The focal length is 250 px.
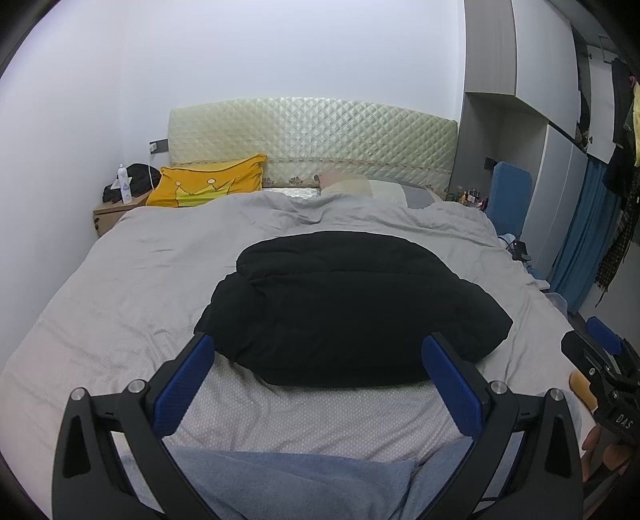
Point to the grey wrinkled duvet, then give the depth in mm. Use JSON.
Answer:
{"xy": [132, 280], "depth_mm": 539}

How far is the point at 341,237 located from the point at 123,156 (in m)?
1.644

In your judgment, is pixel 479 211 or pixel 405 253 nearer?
pixel 405 253

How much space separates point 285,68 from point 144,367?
1.410 meters

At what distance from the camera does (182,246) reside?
66.9 centimetres

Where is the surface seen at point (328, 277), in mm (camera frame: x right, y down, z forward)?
(17, 22, 383)

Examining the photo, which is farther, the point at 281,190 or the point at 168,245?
the point at 281,190

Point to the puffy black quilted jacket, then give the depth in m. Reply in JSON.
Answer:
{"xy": [348, 308], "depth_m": 0.351}

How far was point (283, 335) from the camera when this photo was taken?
33.4 cm

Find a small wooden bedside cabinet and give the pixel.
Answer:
[105,214]

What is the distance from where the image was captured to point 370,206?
0.921m

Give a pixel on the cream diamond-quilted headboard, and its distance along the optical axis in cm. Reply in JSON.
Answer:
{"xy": [312, 144], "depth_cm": 119.8}

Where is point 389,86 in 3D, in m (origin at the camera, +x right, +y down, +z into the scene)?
(0.409, -0.995, 1.083)

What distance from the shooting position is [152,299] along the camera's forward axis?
491 mm

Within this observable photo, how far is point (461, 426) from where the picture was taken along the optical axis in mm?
64

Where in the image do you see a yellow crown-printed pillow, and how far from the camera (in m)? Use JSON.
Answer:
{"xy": [208, 191], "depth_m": 1.004}

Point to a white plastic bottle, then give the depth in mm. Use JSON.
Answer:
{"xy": [124, 185], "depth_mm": 931}

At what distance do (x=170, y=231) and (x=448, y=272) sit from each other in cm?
83.8

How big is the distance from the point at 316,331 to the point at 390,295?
12.7cm

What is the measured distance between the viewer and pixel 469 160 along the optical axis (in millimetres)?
1261

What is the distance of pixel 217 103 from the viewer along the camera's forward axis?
102.5 centimetres

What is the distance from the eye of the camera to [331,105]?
3.598 ft

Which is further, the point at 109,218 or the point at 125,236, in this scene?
the point at 109,218
